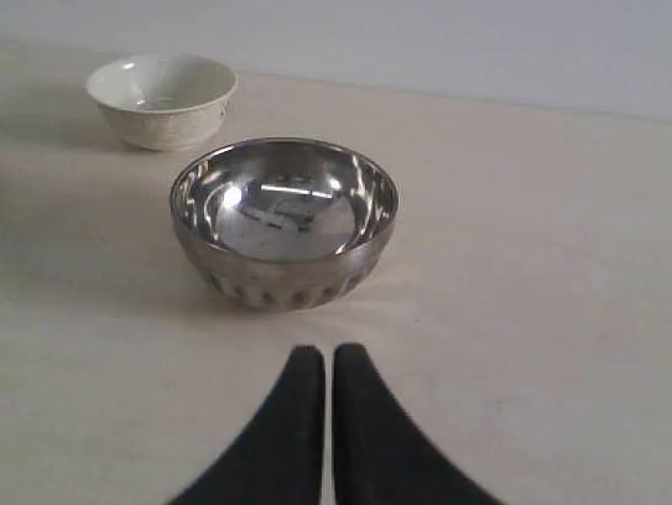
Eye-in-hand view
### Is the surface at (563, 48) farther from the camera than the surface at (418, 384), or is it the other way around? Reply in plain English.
Seen from the camera, of the surface at (563, 48) and the surface at (418, 384) the further one is the surface at (563, 48).

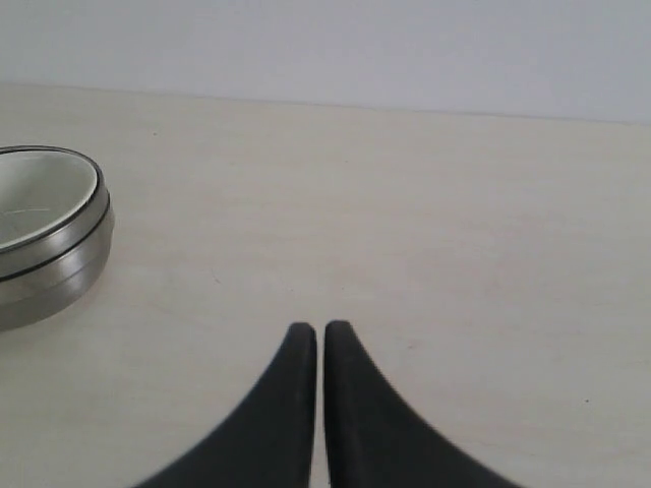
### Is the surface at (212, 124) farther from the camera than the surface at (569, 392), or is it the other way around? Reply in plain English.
Seen from the camera, of the surface at (212, 124) and the surface at (569, 392) the further one is the surface at (212, 124).

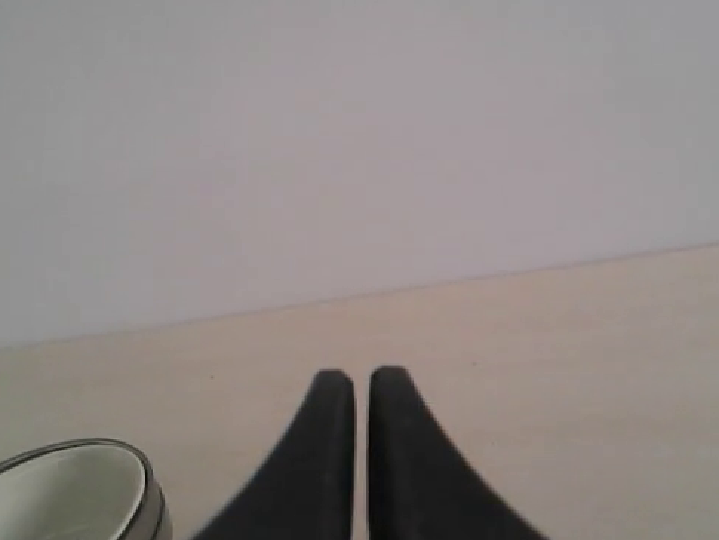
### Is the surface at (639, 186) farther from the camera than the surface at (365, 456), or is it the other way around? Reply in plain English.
Seen from the camera, of the surface at (639, 186) and the surface at (365, 456) the further one is the surface at (639, 186).

